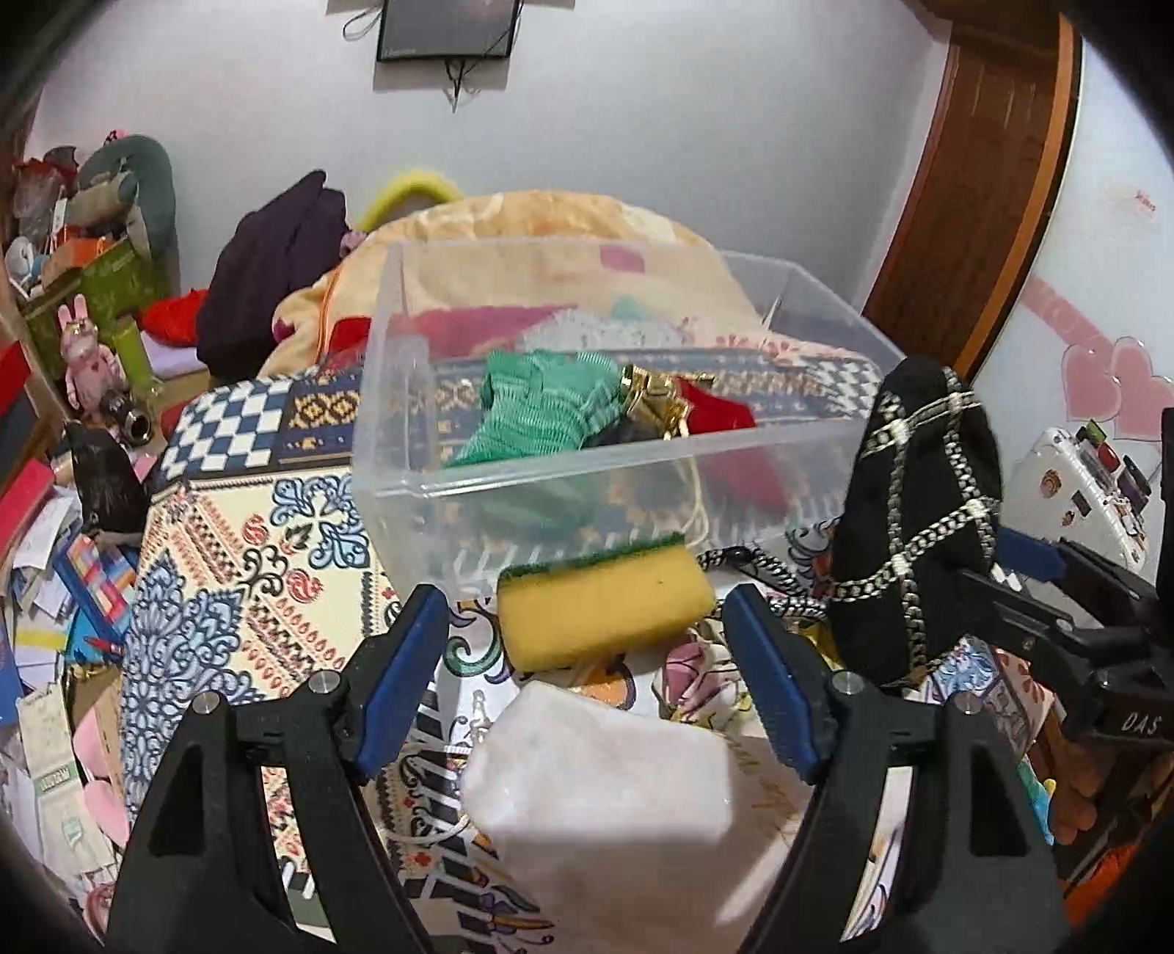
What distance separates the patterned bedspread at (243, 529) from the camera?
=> 15.8 cm
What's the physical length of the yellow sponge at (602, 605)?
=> 6.6 cm
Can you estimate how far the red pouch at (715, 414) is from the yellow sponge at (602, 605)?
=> 13.4 cm
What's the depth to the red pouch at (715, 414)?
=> 22.6 cm
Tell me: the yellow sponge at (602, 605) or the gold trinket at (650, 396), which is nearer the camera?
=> the yellow sponge
